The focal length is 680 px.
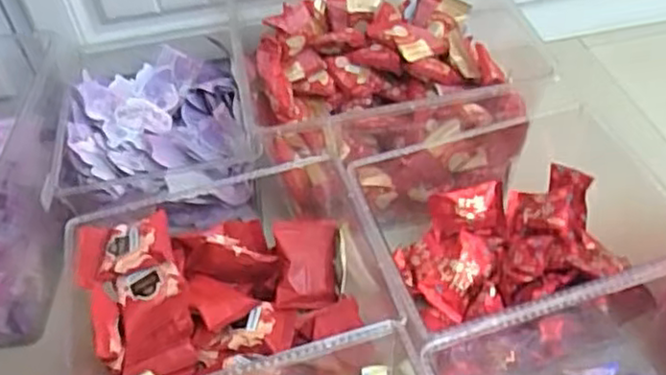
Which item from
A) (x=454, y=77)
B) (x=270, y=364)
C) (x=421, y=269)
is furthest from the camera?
(x=454, y=77)

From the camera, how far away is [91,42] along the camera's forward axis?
82.7 centimetres

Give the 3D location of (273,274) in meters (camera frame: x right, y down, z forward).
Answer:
(-0.056, 0.083, 0.660)

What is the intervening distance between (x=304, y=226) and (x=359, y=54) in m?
0.249

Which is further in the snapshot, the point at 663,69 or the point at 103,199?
the point at 663,69

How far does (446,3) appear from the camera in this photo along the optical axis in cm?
81.5

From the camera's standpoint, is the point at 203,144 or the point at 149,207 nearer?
the point at 149,207

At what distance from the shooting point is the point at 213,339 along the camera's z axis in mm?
612

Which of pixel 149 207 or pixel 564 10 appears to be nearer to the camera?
pixel 149 207

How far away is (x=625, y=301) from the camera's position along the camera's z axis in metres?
0.605

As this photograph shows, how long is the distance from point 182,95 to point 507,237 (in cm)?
40.3

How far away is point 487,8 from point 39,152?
0.581 m

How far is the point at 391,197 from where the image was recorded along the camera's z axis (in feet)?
2.371

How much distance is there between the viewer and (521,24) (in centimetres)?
91.7

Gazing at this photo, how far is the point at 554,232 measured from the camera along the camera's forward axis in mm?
653

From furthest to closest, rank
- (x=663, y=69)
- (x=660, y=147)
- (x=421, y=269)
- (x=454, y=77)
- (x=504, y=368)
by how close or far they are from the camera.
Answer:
(x=663, y=69) > (x=660, y=147) > (x=454, y=77) > (x=421, y=269) > (x=504, y=368)

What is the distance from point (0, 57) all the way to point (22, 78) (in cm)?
4.5

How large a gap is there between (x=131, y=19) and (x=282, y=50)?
0.598ft

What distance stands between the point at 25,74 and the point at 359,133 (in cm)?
41.6

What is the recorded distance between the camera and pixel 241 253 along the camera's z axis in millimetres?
621

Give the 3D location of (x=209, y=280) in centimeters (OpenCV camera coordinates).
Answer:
(-11.3, 8.5, 63.7)

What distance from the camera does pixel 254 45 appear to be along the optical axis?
2.683 ft

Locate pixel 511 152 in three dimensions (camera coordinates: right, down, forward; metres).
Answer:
(0.191, -0.037, 0.724)
